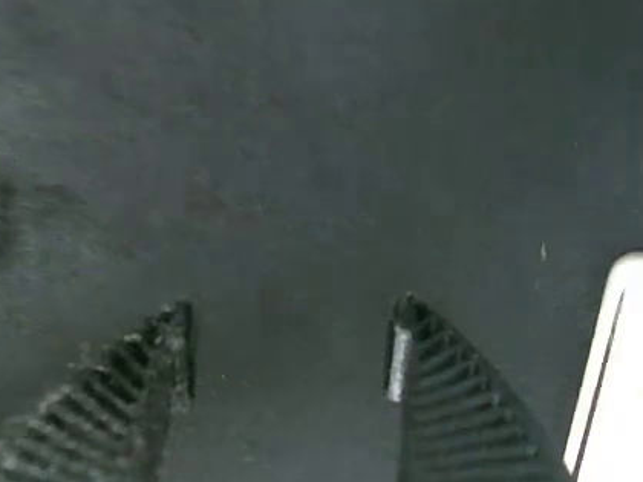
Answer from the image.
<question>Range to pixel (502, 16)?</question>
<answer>It's roughly 8.1 inches from the lens.</answer>
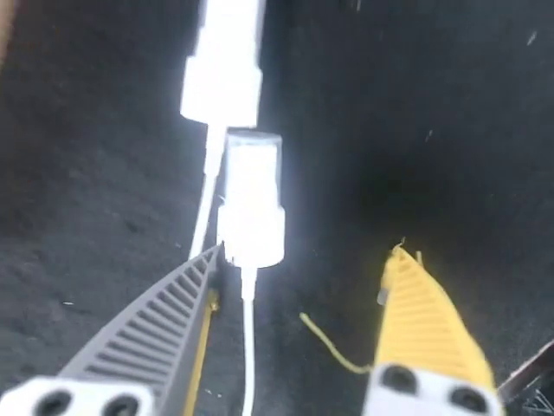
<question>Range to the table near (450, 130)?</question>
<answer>It's roughly 5.4 inches from the lens.</answer>
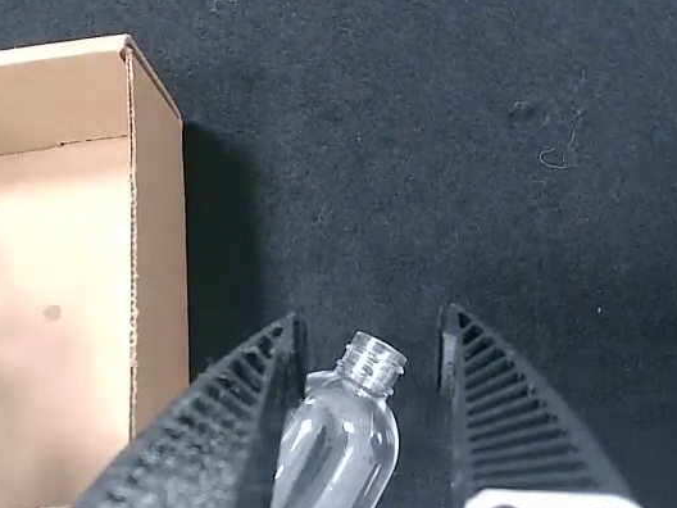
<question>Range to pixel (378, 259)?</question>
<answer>It's roughly 8.6 inches from the lens.</answer>
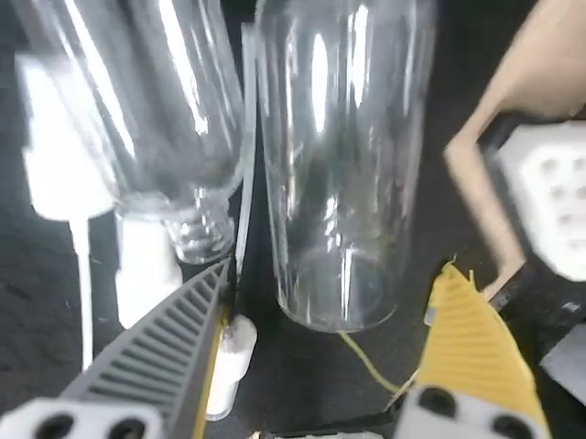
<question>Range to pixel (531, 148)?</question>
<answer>It's roughly 4.9 inches from the lens.</answer>
